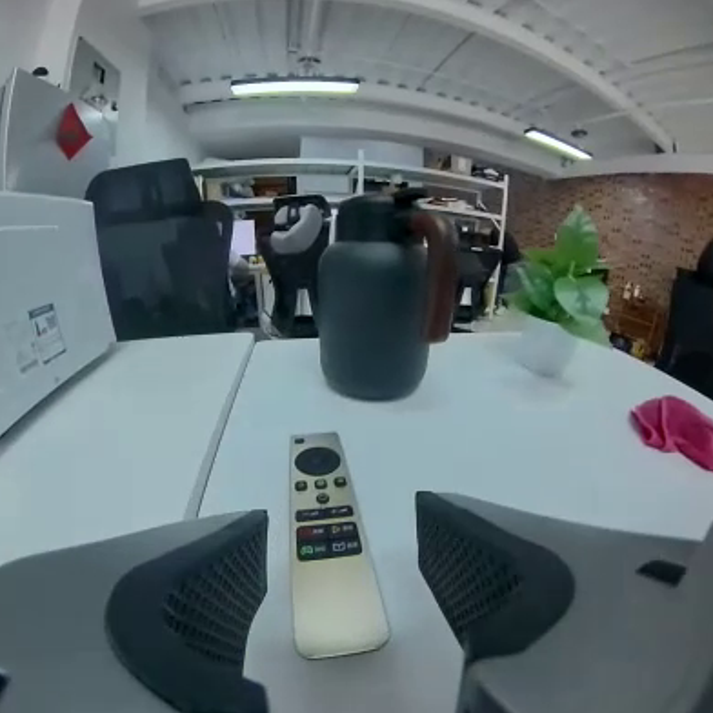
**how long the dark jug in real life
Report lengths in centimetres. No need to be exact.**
Roughly 21 cm.

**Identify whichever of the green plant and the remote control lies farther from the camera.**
The green plant.

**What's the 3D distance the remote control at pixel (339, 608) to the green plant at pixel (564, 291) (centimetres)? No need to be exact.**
Roughly 35 cm.

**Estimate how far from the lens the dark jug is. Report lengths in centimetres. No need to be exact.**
Roughly 25 cm.

